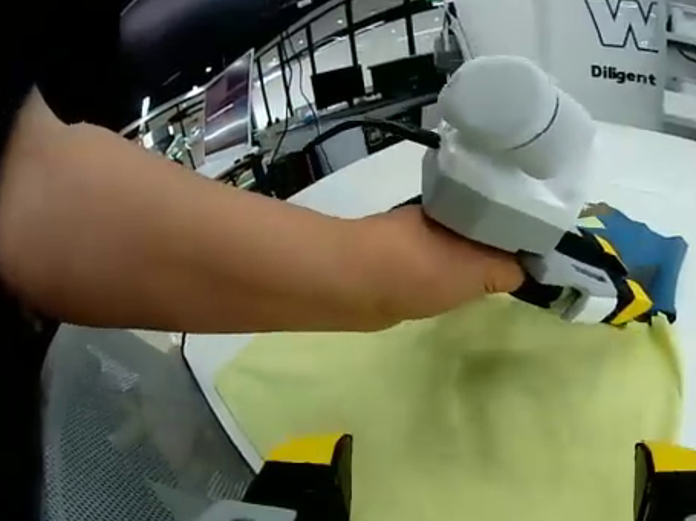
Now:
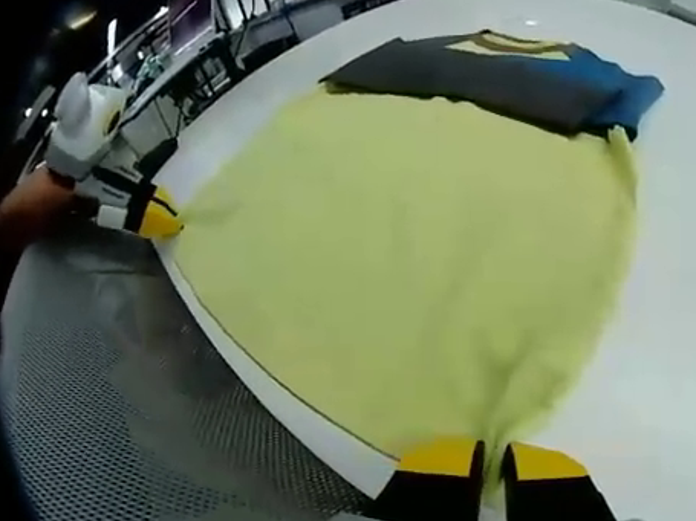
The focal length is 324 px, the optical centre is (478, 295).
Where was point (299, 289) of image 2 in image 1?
[395, 488]
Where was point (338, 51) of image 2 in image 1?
[375, 197]
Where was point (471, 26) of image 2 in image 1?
hidden
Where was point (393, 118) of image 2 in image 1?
hidden
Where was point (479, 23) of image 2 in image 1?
hidden
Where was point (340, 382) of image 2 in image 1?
out of view
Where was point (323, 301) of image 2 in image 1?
[425, 502]
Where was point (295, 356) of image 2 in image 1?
out of view
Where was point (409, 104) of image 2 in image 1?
hidden
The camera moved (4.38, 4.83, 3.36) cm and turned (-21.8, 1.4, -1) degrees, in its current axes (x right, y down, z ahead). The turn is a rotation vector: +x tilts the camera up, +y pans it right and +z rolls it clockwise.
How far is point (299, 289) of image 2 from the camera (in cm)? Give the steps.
Same point in image 1: (395, 488)
Lens distortion: too large to triangulate
Estimated depth ≈ 15.8 cm
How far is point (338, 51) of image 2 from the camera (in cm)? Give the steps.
Same point in image 1: (375, 197)
Lens distortion: too large to triangulate
Estimated depth ≈ 37.0 cm
